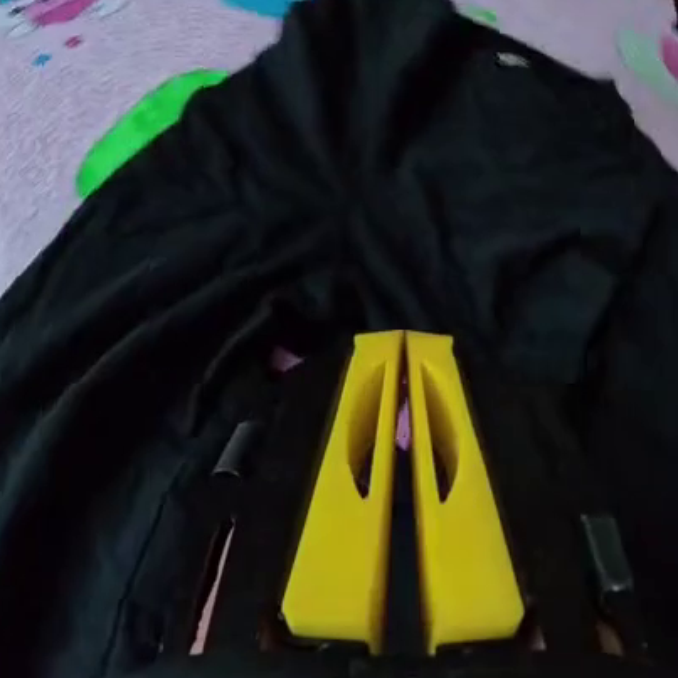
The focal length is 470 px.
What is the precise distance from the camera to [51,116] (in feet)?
0.892

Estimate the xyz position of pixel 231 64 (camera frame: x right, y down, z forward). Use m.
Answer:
(-0.084, -0.194, 0.306)

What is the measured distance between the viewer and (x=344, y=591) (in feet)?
0.213

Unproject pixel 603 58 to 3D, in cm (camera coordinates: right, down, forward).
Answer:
(26.2, -29.8, 38.7)

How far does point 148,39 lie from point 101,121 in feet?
0.300

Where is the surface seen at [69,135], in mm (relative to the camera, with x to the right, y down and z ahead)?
(-178, -128, 267)

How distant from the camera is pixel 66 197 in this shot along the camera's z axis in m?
0.251

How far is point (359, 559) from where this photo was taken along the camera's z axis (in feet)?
0.228

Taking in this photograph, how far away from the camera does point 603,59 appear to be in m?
0.387

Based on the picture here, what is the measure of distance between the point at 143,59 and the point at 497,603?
1.239 feet

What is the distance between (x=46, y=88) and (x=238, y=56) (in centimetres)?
14.2

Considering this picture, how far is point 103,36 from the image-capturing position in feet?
0.999

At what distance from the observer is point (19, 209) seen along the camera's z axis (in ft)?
0.808

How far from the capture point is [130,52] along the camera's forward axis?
30.0 cm

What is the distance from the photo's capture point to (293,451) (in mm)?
89

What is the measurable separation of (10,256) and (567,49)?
0.499 meters
